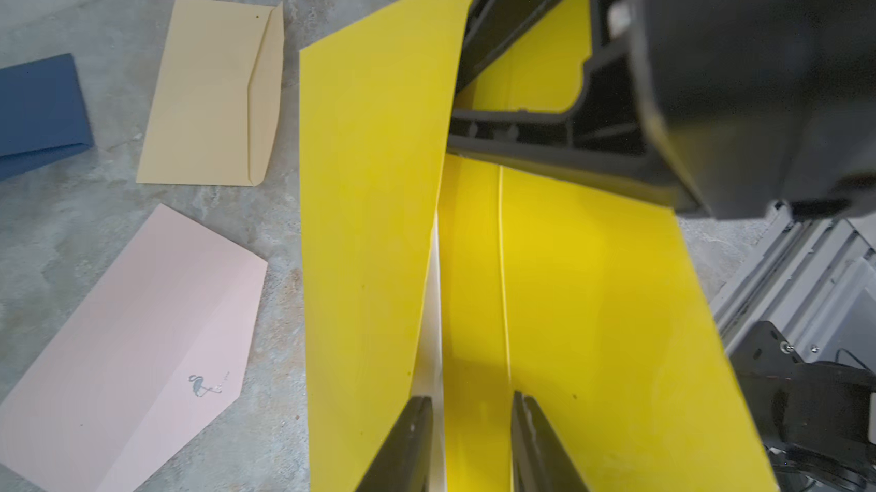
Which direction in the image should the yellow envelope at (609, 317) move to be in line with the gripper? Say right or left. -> left
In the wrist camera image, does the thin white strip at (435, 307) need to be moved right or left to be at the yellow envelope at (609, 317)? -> right
